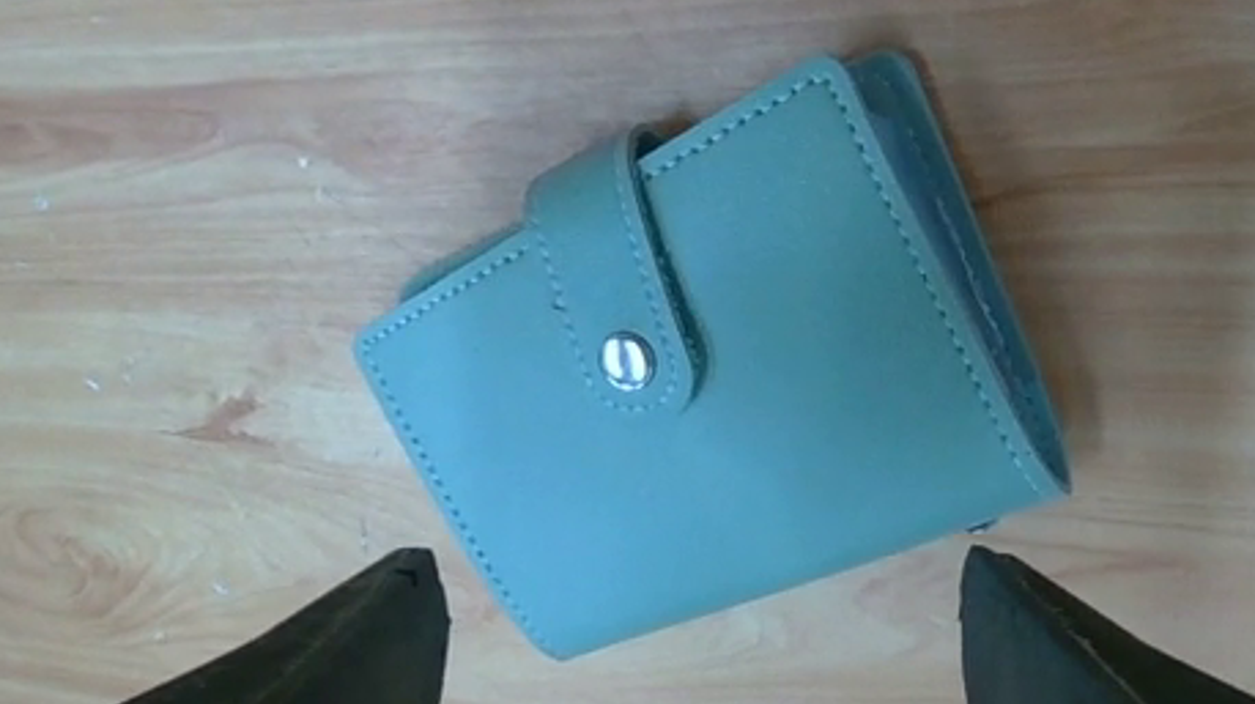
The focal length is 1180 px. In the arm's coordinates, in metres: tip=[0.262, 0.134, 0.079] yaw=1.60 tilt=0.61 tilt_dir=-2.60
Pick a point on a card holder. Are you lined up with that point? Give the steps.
Card holder: pixel (708, 384)
Spot straight below the gripper: (765, 451)
Gap right in the picture ≈ -0.009 m
Gap up in the picture ≈ 0.010 m
Picture right, in the arm's axes = (cos(yaw), sin(yaw)) = (cos(1.60), sin(1.60)) = (-0.029, 1.000)
Picture up, in the arm's axes = (-sin(yaw), cos(yaw)) = (-1.000, -0.029)
Move = gap right * picture right + gap up * picture up = -0.009 * (-0.029, 1.000) + 0.010 * (-1.000, -0.029) = (-0.010, -0.009) m
Goal = tip + move = (0.262, 0.134) + (-0.010, -0.009) = (0.252, 0.125) m
Distance to move = sqrt((-0.010)^2 + (-0.009)^2) = 0.013 m
Lined up (within 0.02 m)? 0.013 < 0.02, so yes
